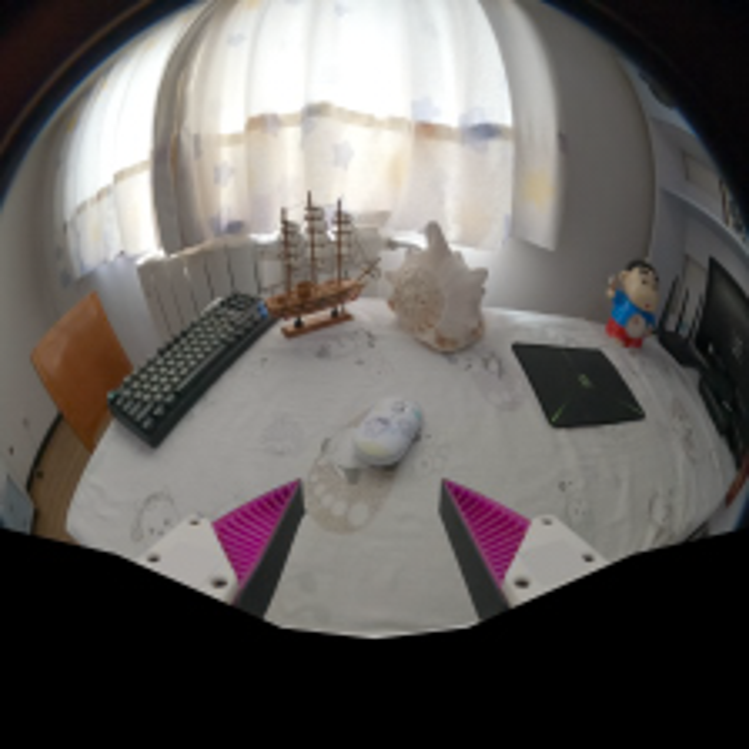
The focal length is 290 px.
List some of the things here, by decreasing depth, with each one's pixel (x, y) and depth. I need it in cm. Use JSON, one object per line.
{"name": "white radiator", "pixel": [182, 285], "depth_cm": 76.1}
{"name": "large white seashell", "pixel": [436, 299], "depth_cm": 45.1}
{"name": "wooden model ship", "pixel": [315, 259], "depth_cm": 43.6}
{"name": "black mouse pad", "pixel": [573, 386], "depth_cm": 40.5}
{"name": "black keyboard", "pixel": [165, 386], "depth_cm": 32.9}
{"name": "white computer mouse", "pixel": [389, 429], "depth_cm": 30.9}

